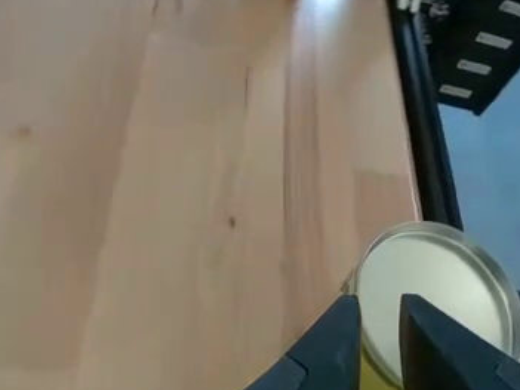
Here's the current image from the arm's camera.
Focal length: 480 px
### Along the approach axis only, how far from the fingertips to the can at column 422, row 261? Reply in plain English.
About 70 millimeters along the axis.

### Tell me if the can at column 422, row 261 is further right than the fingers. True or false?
true

